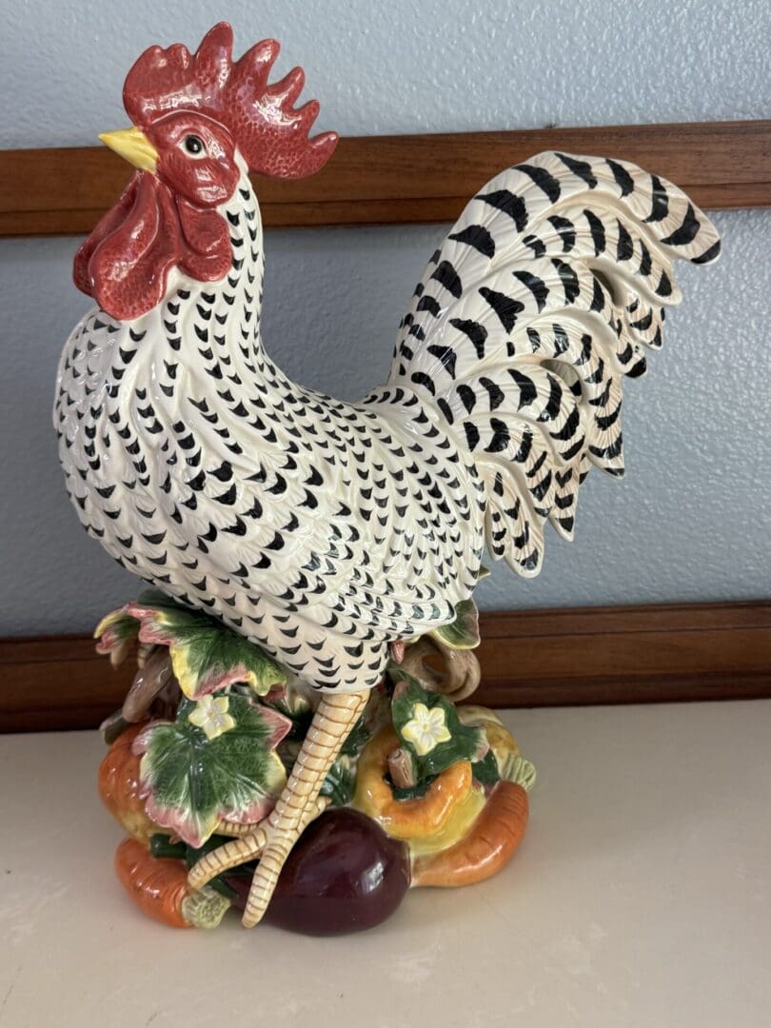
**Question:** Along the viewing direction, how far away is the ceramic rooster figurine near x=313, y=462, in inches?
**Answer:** I'd estimate 29.6 in.

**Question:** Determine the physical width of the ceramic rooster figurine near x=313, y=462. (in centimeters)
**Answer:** Just about 27.5 cm.

